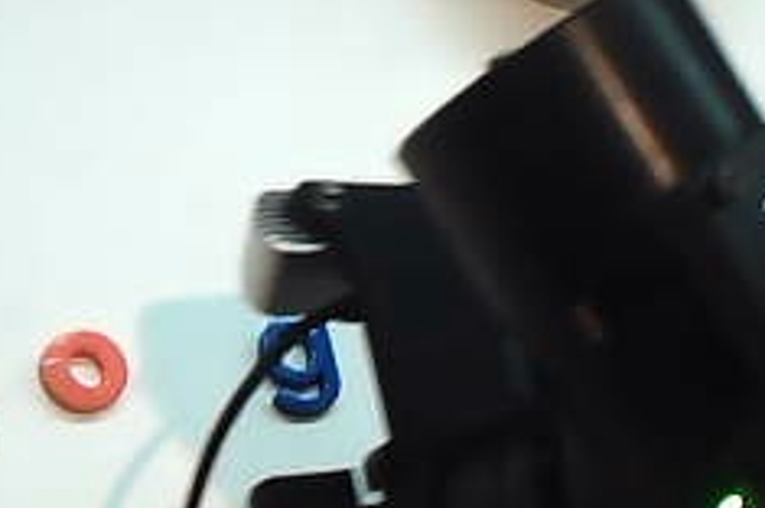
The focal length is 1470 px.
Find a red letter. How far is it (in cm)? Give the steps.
Position in the image: (76, 346)
Opposite edges: (40, 371), (125, 371)
Size in the image = 125 − 40 = 85 px
Real size ≈ 2.4 cm
Distance = focal length × real size / size in the image = 1470 × 2.4 / 85 = 41.5 cm
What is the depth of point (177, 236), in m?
0.465
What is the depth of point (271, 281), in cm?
34.7
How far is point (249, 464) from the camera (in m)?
0.449
